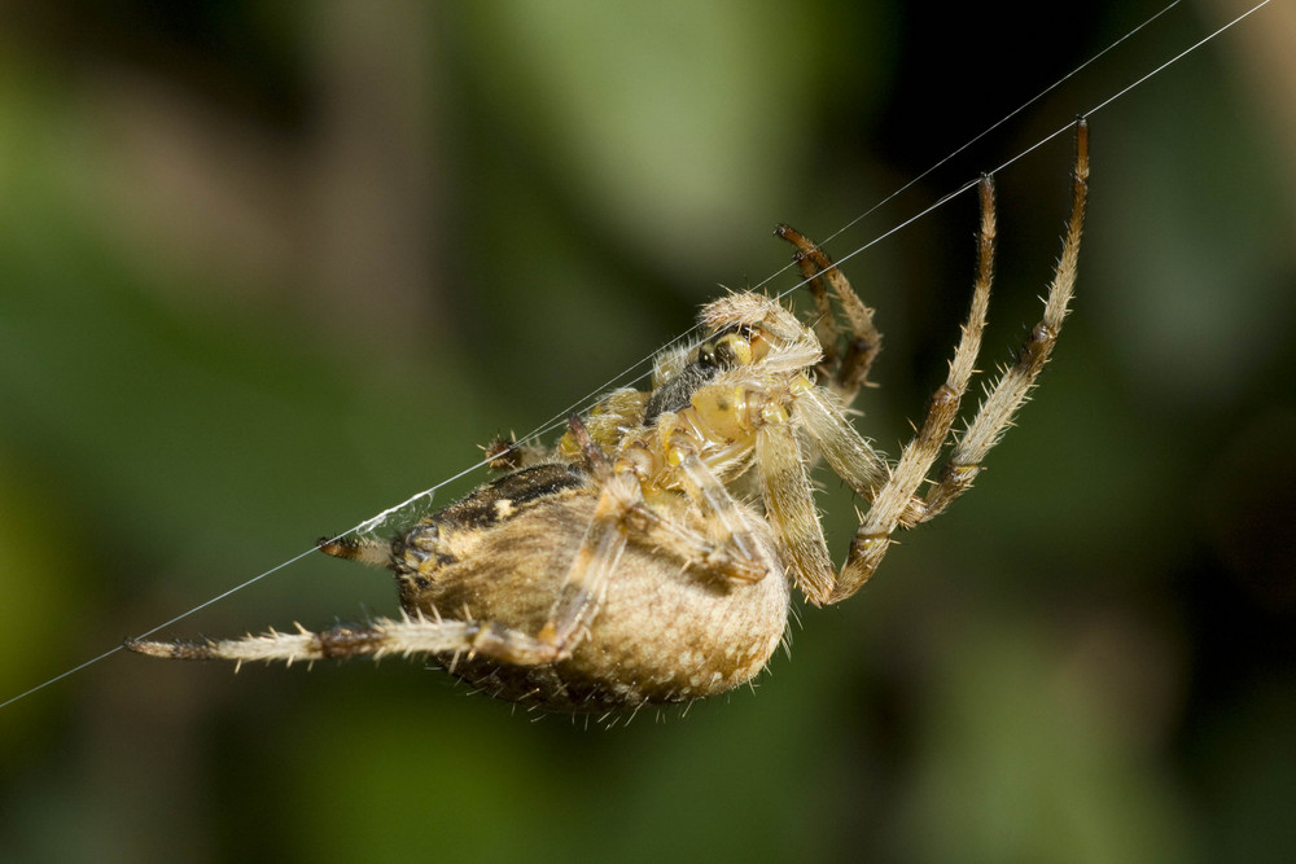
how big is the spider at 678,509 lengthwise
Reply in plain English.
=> About 3.0 cm.
